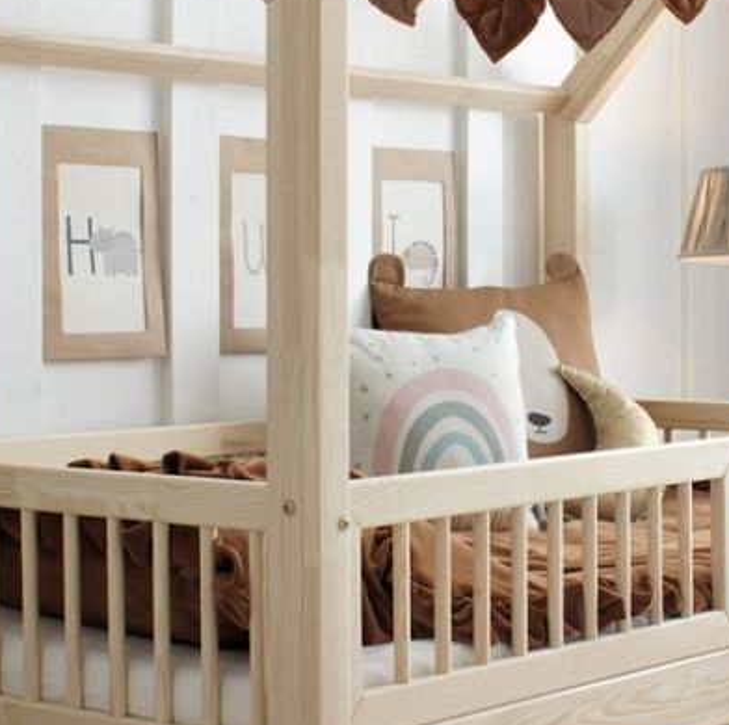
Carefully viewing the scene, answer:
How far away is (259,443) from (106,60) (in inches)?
25.7

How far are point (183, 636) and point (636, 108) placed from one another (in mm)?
2035

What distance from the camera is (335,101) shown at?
6.66ft

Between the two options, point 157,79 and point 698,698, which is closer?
point 698,698

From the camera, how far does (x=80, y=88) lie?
2956 mm

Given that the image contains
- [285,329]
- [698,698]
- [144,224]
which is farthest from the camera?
[144,224]

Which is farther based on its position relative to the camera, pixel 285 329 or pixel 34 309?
pixel 34 309

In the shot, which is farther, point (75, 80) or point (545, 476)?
point (75, 80)

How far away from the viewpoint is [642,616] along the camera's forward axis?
255 cm

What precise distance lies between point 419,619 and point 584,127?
5.53ft

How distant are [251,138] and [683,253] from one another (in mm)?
963

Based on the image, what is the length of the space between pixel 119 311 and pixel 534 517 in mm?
746

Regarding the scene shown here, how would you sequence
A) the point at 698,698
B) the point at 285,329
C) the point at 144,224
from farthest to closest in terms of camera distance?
the point at 144,224, the point at 698,698, the point at 285,329

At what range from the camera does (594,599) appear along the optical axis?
7.94 feet

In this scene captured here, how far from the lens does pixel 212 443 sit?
304 centimetres

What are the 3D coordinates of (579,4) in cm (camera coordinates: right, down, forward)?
(31, -52, 280)

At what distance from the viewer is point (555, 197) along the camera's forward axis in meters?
3.75

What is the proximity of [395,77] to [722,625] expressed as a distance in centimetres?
120

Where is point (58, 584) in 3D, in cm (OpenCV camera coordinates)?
(-37, 27, 239)

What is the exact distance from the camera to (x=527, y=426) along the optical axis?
3341 mm

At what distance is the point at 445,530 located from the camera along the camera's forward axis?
2218mm

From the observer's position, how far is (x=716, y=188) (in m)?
3.67

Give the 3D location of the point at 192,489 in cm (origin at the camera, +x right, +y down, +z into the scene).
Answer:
(-19, 14, 216)
